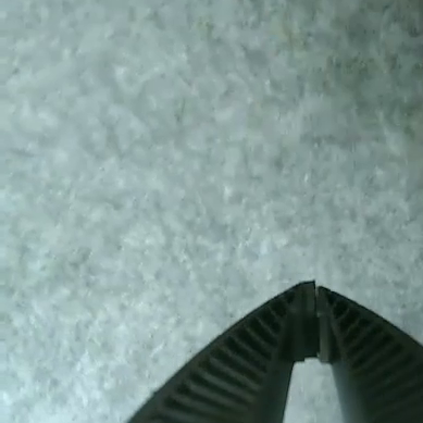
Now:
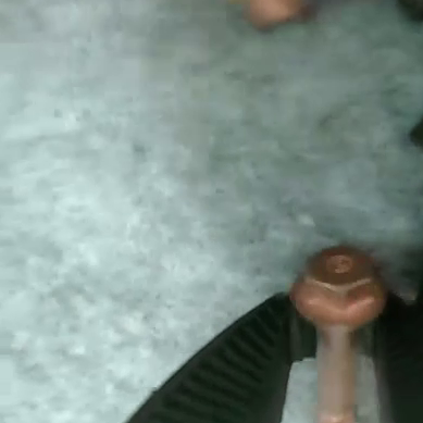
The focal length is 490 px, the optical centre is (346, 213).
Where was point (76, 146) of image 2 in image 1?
out of view
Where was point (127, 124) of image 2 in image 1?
out of view
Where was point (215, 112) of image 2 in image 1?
out of view
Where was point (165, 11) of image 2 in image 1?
out of view
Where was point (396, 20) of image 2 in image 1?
out of view
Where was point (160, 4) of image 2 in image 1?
out of view
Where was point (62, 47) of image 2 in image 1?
out of view
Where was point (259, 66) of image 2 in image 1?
out of view
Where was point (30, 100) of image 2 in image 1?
out of view
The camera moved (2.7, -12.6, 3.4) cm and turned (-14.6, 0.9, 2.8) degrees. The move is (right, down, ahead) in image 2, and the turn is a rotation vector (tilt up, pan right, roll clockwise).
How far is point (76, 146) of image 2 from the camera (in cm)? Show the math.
In image 1: out of view, so can't triangulate
Depth by eye ≈ 9.8 cm
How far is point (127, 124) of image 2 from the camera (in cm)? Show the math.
In image 1: out of view, so can't triangulate
Depth by eye ≈ 9.5 cm
